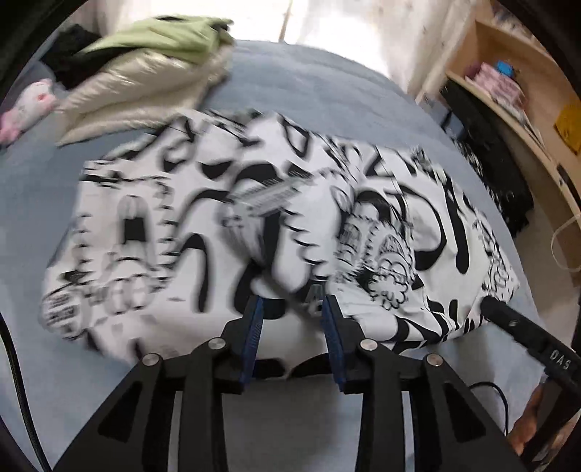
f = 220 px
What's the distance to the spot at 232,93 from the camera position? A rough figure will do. 0.29 m
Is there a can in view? No
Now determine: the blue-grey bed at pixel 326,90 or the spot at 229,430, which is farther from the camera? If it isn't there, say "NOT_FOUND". The blue-grey bed at pixel 326,90
